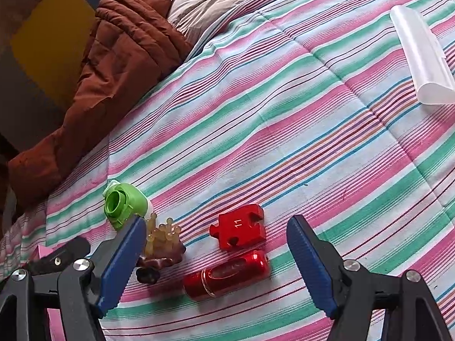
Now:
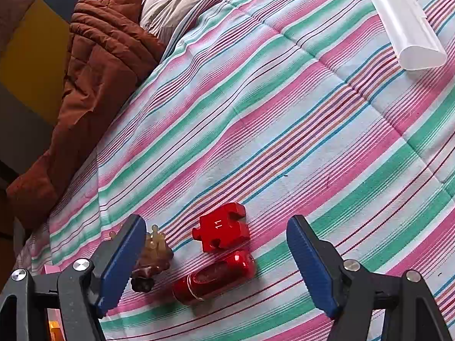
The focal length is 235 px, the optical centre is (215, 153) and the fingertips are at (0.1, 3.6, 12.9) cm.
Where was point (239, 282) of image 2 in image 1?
[254, 280]
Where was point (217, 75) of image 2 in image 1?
[245, 82]
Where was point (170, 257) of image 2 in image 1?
[182, 251]
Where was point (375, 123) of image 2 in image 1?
[390, 147]
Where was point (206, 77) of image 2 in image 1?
[234, 82]
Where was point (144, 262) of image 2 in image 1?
[158, 253]
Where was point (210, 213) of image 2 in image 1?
[230, 212]
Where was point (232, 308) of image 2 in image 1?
[241, 306]
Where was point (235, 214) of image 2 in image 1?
[256, 215]
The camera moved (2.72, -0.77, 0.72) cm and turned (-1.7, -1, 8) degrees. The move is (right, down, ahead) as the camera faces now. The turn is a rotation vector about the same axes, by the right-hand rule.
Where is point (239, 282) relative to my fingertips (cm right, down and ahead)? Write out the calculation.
Same point in image 1: (254, 280)
Lens distortion: too large to triangulate
Estimated depth ~ 15.0 cm
Right of the camera ~ 1.7 cm
Down from the camera ~ 9.3 cm
From the fingertips = (right, down, depth) - fingertips = (1.7, 9.3, 15.0) - (0.1, 3.6, 12.9) = (1.6, 5.7, 2.1) cm
If I closed now, would that point be between the fingertips? no
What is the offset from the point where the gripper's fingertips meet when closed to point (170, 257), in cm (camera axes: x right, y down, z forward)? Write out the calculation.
Same point in image 1: (182, 251)
Lens distortion: too large to triangulate
Estimated depth ~ 19.3 cm
Right of the camera ~ -4.1 cm
Down from the camera ~ 9.3 cm
From the fingertips = (right, down, depth) - fingertips = (-4.1, 9.3, 19.3) - (0.1, 3.6, 12.9) = (-4.2, 5.7, 6.4) cm
If I closed now, would that point be between the fingertips? no
